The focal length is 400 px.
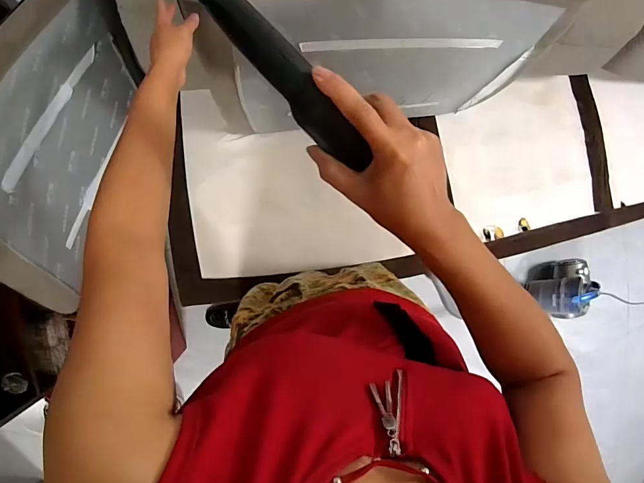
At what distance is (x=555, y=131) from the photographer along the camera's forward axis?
1309mm

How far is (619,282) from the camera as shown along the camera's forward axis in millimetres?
1619

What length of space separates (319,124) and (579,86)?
1.560 meters

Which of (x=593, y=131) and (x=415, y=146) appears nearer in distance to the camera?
(x=415, y=146)

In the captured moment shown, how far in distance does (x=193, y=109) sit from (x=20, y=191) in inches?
23.97

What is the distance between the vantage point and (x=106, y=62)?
94.2 cm

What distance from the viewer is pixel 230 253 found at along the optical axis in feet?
3.762

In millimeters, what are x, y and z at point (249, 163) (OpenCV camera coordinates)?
(-215, -229, 1170)

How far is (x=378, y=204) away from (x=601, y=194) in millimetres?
1469

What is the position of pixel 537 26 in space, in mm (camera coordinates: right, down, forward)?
(434, -410, 628)

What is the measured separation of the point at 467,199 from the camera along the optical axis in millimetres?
1268

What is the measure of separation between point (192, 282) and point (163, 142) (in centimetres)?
79.5

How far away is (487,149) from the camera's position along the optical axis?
1.302m

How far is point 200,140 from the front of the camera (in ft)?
3.778

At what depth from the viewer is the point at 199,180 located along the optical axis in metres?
1.152

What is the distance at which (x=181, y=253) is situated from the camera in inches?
44.63

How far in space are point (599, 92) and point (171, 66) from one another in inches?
65.26

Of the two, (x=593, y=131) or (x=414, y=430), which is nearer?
(x=414, y=430)

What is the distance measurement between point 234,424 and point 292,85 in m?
0.244

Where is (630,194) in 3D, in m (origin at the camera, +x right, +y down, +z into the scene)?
(1.295, -0.145, 1.322)
